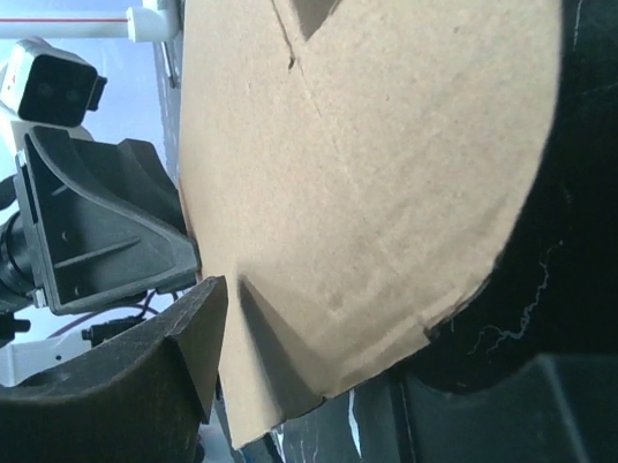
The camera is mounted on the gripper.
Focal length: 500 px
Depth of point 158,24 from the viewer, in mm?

Roughly 494 millimeters from the viewpoint.

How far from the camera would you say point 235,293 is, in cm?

Its depth is about 17.1 centimeters.

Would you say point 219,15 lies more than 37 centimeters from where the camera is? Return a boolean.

false

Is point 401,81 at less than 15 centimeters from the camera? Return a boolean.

true

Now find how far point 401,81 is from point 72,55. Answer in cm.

Around 28.6 centimeters.

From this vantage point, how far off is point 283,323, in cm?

It's about 13.4 centimeters away.

